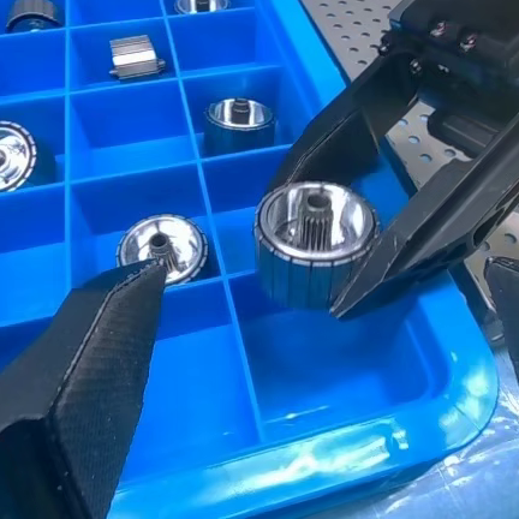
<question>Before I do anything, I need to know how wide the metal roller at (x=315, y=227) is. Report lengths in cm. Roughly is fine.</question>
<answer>Approximately 3 centimeters.</answer>
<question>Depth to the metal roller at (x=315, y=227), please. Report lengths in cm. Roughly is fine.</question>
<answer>Approximately 14 centimeters.</answer>
